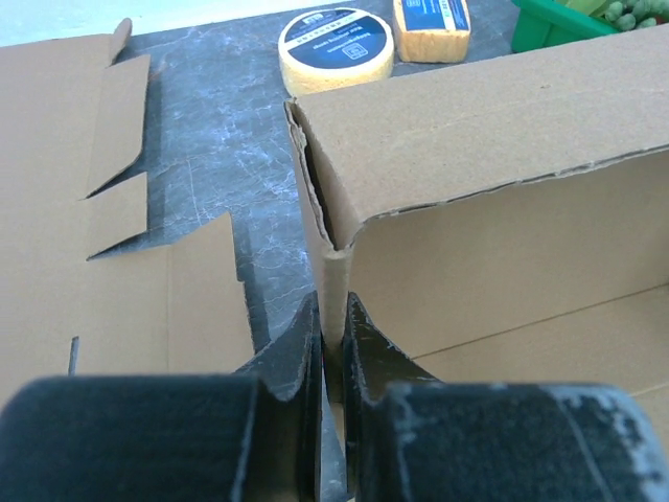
From the viewpoint of this photo, the spot at pixel x=158, y=191 is 33.9 cm away.
The spot at pixel x=213, y=340 appears at a camera distance of 26.0 cm.
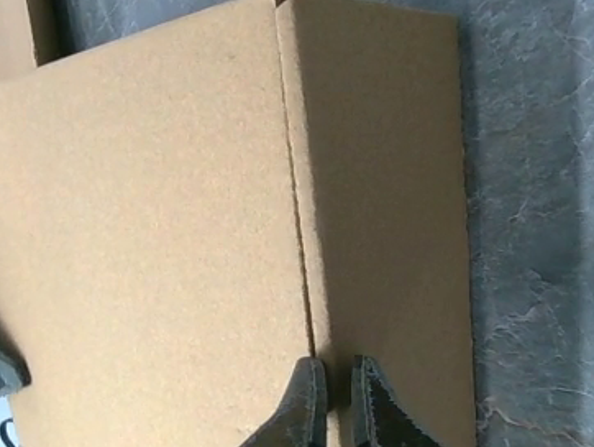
From the viewpoint of this photo, the spot at pixel x=588, y=158 is 14.5 cm away.
The spot at pixel x=550, y=129 appears at a camera distance of 15.3 cm.
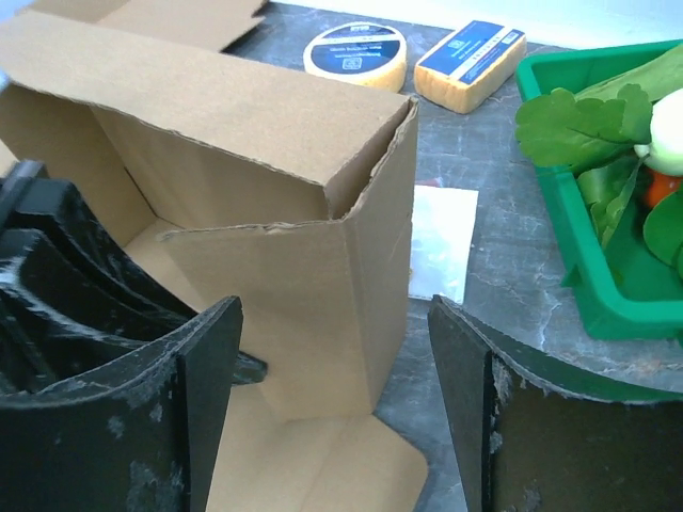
From the viewpoint of this photo, the spot at pixel x=367, y=146 is 14.0 cm away.
The spot at pixel x=101, y=467 appears at a camera distance of 6.3 cm.
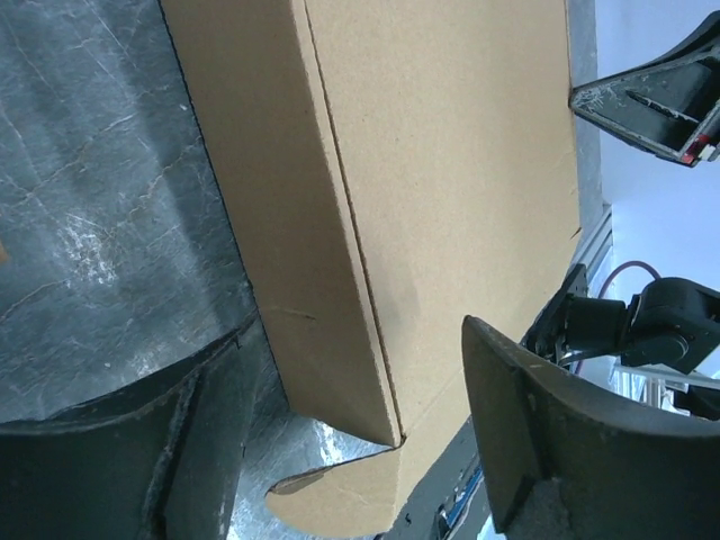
From the viewpoint of this photo, the spot at pixel x=140, y=372 is 15.1 cm away.
The spot at pixel x=374, y=89 appears at a camera distance of 14.7 cm.
